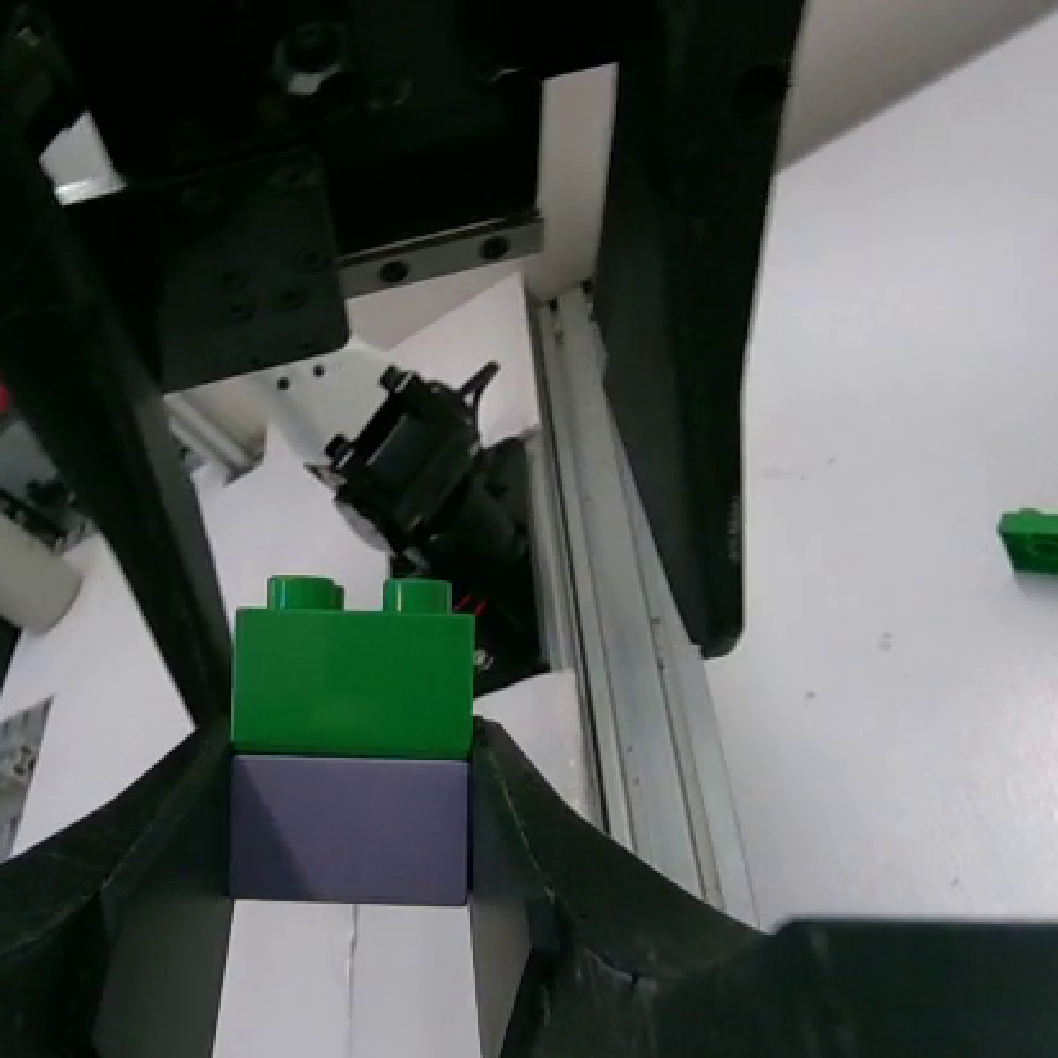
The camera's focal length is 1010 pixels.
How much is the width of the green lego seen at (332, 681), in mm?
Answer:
about 19mm
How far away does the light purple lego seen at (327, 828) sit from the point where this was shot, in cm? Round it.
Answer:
about 13cm
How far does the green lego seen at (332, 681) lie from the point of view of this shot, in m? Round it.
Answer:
about 0.13m
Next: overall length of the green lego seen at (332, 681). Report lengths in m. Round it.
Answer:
about 0.03m
